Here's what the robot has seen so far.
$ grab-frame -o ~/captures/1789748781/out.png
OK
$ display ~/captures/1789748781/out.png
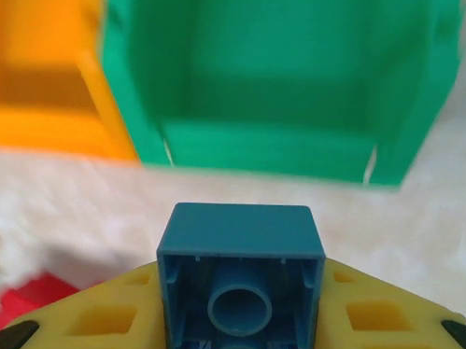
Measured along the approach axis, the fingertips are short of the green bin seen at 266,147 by 8 cm.
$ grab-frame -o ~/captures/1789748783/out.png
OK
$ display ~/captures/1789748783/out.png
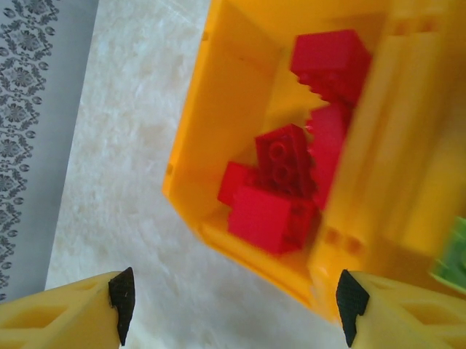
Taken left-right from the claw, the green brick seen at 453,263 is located 10 cm right.
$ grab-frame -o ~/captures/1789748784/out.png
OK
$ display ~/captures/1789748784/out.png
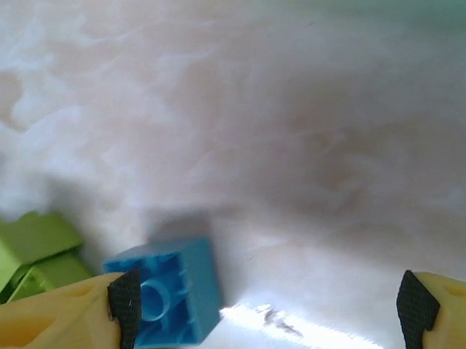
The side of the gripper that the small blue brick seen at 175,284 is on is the left.
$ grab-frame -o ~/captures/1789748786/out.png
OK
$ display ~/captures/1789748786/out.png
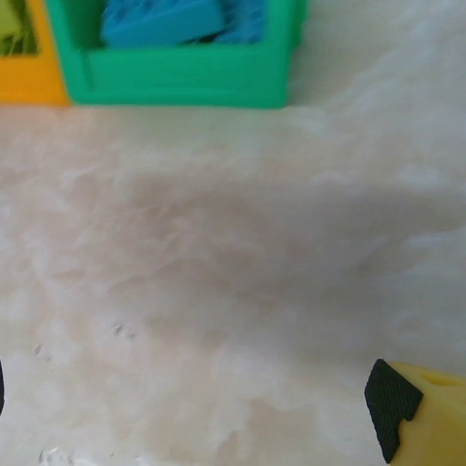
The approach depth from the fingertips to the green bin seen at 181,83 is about 14 cm.
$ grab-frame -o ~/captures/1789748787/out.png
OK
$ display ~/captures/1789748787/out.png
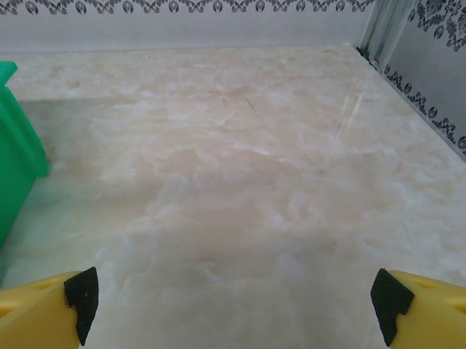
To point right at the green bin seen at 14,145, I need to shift 15 cm left and 1 cm up.
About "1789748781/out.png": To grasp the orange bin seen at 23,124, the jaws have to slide left.
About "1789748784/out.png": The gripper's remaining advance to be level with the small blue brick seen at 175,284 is 3 cm.
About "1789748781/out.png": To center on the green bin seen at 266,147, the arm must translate right.
